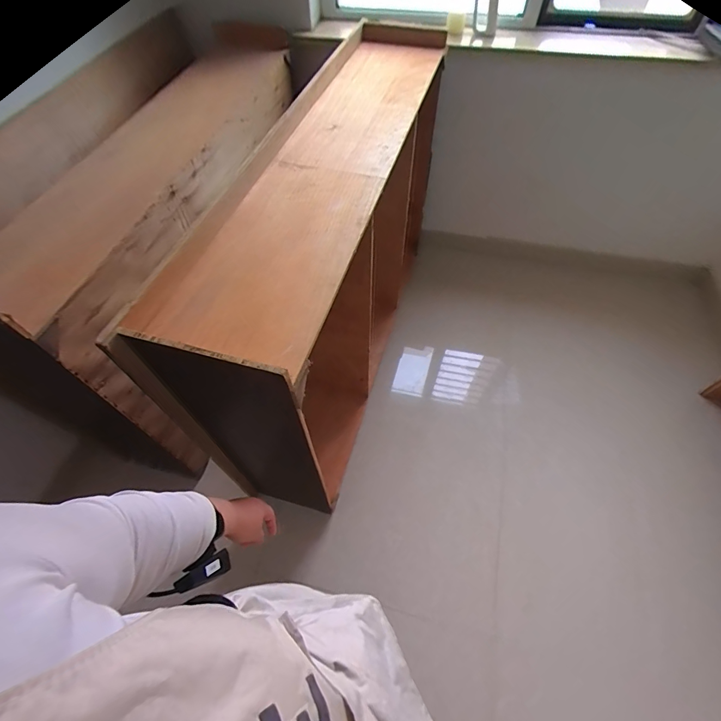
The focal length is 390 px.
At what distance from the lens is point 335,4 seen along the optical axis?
1.418 metres

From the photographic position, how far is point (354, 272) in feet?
3.515

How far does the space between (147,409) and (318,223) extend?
2.274 feet

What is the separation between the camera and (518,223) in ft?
6.564

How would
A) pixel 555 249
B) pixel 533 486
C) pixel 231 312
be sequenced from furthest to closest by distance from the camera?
1. pixel 555 249
2. pixel 533 486
3. pixel 231 312

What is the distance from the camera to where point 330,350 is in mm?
1268

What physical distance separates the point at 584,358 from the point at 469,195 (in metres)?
1.120

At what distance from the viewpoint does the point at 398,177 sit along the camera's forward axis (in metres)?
1.200

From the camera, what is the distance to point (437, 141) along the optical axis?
163.8cm

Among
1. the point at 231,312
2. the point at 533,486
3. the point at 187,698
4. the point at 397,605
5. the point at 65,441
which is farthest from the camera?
the point at 533,486

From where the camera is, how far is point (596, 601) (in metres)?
1.261

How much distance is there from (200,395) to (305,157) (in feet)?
2.096

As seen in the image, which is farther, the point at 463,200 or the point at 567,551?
the point at 463,200

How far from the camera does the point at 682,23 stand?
127.7 centimetres

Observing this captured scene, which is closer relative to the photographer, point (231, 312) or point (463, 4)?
point (231, 312)

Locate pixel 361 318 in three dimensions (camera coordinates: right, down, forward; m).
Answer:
(0.003, -0.135, 1.235)

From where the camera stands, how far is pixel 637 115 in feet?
5.264

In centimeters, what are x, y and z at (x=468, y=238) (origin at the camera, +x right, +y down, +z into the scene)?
(58.0, -65.9, 208.2)

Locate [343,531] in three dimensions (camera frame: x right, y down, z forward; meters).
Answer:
(-0.060, 0.601, 1.356)

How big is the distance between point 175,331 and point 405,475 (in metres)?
1.097

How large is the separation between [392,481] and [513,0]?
172.1 centimetres

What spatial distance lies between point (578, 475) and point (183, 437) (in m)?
2.066

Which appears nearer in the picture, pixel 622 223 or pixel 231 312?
pixel 231 312
